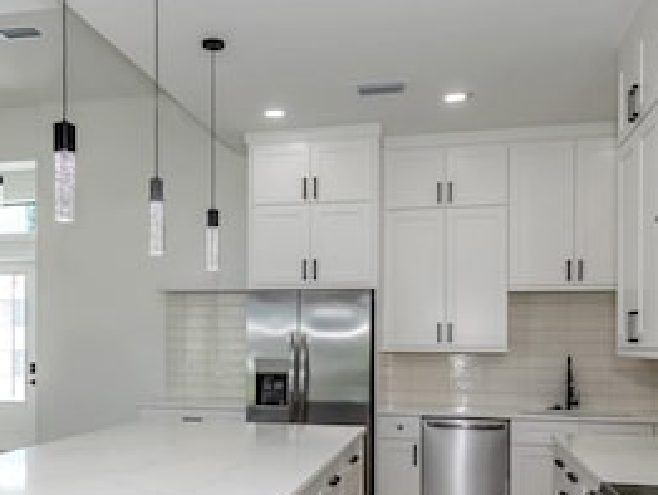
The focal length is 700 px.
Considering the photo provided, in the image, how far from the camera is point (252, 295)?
5034mm

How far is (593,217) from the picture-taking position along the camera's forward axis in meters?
4.81

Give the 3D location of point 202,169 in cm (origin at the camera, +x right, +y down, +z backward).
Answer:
(-100, -56, -582)

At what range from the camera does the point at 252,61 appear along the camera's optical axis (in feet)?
12.9

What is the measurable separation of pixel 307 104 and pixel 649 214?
2331 mm

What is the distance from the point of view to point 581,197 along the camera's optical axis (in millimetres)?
4854

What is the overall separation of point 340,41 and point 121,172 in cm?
286

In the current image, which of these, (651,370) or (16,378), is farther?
(16,378)

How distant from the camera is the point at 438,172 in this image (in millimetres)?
5131

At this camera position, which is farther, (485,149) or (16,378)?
(16,378)

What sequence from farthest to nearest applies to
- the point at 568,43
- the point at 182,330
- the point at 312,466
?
1. the point at 182,330
2. the point at 568,43
3. the point at 312,466

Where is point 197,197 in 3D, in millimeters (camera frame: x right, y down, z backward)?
(-1049, -350, -5794)

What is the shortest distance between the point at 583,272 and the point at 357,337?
5.19 ft

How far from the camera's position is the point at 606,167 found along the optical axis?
15.9ft

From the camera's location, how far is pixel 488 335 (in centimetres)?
480

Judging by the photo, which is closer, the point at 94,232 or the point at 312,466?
the point at 312,466

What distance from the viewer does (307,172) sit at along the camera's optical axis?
16.7 feet

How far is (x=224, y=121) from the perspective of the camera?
16.4 ft

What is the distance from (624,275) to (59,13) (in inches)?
140

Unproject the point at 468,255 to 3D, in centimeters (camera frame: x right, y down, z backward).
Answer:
(97, 9, -495)

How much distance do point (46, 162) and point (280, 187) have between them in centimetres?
231

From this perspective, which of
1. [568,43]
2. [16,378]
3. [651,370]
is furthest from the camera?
[16,378]

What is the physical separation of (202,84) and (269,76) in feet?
1.35
